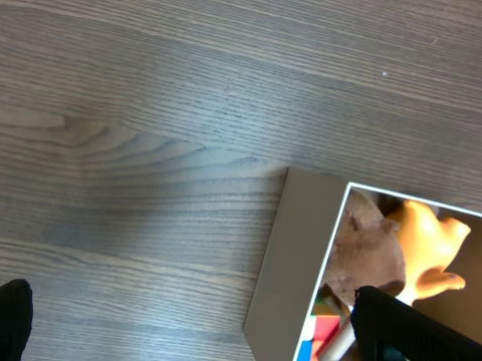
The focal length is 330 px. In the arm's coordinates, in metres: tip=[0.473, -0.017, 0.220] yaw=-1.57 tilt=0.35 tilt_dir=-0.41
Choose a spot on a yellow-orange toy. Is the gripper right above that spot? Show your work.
Yellow-orange toy: pixel (431, 239)
Where the gripper would land: (160, 185)
Offset right in the picture ≈ 0.239 m
Offset up in the picture ≈ -0.041 m
Picture right, in the arm's axes = (cos(yaw), sin(yaw)) = (cos(-1.57), sin(-1.57)) = (0.001, -1.000)
Picture up, in the arm's axes = (-sin(yaw), cos(yaw)) = (1.000, 0.001)
Move = offset right × picture right + offset up × picture up = 0.239 × (0.001, -1.000) + (-0.041) × (1.000, 0.001) = (-0.041, -0.239) m
Target = tip + move = (0.473, -0.017) + (-0.041, -0.239) = (0.432, -0.256) m
Length of the move = √((-0.041)² + (-0.239)²) = 0.242 m
Lined up (within 0.02 m)? 0.242 ≥ 0.02, so no
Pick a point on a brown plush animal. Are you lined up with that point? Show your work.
Brown plush animal: pixel (367, 264)
Where the gripper would land: (160, 185)
Offset right in the picture ≈ 0.146 m
Offset up in the picture ≈ -0.044 m
Picture right, in the arm's axes = (cos(yaw), sin(yaw)) = (cos(-1.57), sin(-1.57)) = (0.001, -1.000)
Picture up, in the arm's axes = (-sin(yaw), cos(yaw)) = (1.000, 0.001)
Move = offset right × picture right + offset up × picture up = 0.146 × (0.001, -1.000) + (-0.044) × (1.000, 0.001) = (-0.044, -0.146) m
Target = tip + move = (0.473, -0.017) + (-0.044, -0.146) = (0.429, -0.163) m
Length of the move = √((-0.044)² + (-0.146)²) = 0.152 m
Lined up (within 0.02 m)? 0.152 ≥ 0.02, so no
